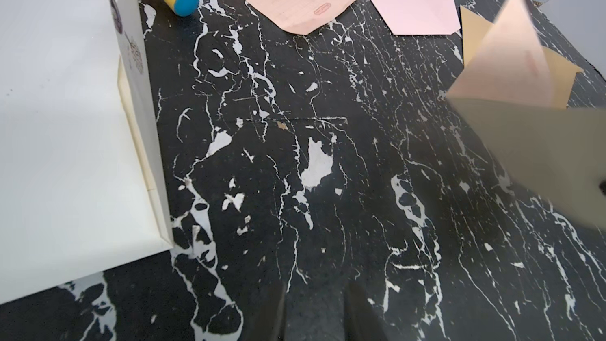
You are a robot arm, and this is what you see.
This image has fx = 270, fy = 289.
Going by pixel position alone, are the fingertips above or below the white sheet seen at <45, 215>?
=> In the frame, the fingertips are below the white sheet seen at <45, 215>.
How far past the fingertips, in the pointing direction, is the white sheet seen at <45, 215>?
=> Roughly 4.5 centimeters ahead of the tips.
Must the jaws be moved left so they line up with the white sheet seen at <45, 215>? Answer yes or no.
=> Yes.
